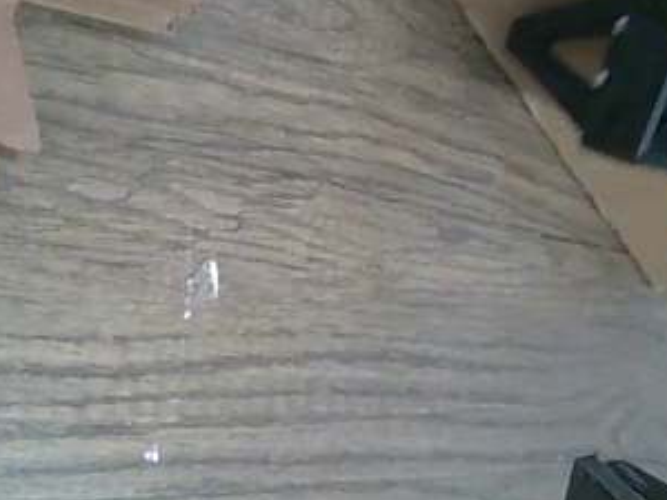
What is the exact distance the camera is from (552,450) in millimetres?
415

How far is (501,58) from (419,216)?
9.9cm

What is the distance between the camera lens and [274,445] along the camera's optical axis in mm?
312

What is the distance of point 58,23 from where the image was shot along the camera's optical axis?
0.890 feet

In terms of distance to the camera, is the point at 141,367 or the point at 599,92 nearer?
the point at 141,367

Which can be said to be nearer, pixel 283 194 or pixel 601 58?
pixel 283 194

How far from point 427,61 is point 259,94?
0.10m

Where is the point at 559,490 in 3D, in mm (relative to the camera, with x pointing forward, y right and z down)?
(415, 100, 107)

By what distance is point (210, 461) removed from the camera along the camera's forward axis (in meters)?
0.29

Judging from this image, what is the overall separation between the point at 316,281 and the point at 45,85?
12.5 centimetres

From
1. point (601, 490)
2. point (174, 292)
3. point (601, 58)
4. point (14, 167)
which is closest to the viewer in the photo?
point (601, 490)

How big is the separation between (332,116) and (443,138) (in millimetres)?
65

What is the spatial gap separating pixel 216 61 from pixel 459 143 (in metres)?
0.13

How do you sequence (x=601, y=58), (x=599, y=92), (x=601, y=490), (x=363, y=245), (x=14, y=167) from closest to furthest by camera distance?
(x=601, y=490) < (x=14, y=167) < (x=599, y=92) < (x=363, y=245) < (x=601, y=58)

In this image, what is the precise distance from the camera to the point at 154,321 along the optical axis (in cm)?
28.5

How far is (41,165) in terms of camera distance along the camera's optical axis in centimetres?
26.2

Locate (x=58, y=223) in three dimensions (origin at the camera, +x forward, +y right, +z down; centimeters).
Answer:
(26.5, -8.6, -0.8)

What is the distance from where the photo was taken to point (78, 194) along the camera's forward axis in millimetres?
270

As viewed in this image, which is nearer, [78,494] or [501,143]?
[78,494]

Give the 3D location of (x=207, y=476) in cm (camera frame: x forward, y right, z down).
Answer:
(29.2, -4.2, 7.5)

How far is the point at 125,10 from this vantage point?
269 millimetres

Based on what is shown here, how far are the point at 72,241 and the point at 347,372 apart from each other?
0.402 ft

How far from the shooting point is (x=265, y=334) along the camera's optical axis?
31.4 cm
